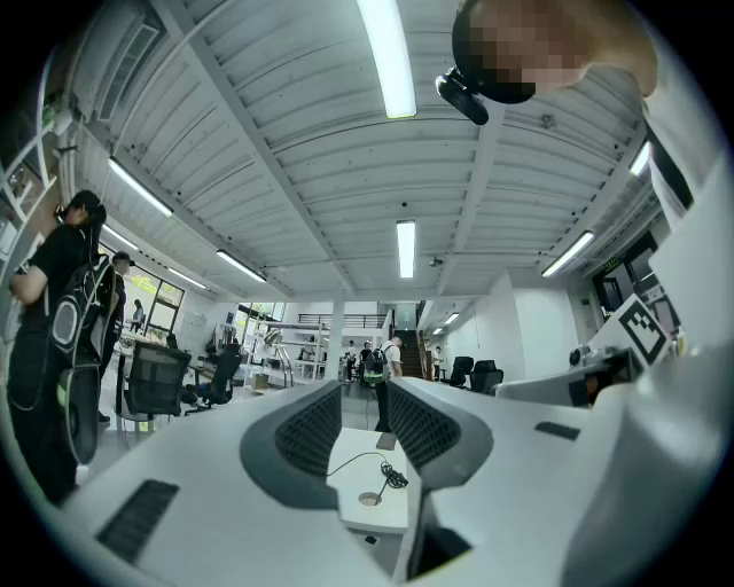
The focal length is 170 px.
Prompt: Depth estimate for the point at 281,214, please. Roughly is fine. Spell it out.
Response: Two hundred twenty-six centimetres

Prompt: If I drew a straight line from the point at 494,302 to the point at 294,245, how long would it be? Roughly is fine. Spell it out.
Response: Four hundred fifty-six centimetres

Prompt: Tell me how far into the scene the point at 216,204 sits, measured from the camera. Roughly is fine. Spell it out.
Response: One hundred ninety-four centimetres

